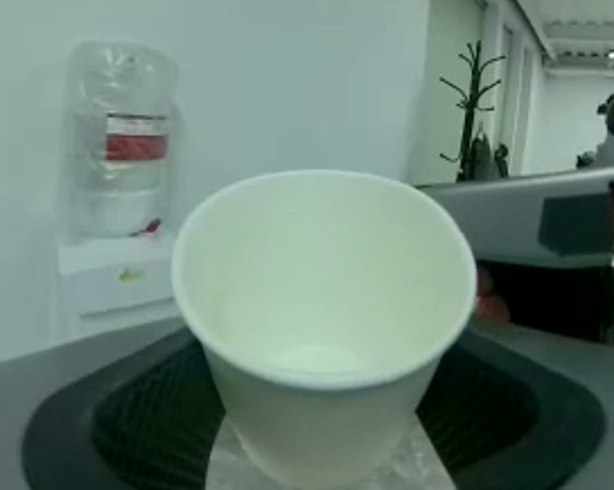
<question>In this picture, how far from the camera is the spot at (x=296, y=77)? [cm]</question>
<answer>around 118.8 cm</answer>
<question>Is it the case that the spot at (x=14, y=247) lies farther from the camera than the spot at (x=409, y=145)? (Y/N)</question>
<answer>N</answer>
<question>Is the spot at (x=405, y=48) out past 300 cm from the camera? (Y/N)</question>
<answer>N</answer>
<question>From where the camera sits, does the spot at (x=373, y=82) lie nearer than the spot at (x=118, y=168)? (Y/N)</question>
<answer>N</answer>
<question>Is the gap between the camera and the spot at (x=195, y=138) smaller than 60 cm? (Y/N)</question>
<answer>N</answer>
